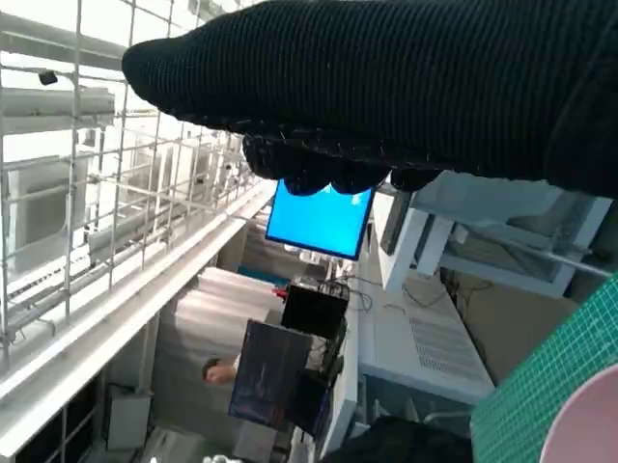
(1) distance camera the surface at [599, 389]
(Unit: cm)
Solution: 21.8 cm
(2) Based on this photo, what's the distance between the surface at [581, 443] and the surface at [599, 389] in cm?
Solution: 4.1 cm
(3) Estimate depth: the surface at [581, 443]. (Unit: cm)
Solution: 23.3 cm
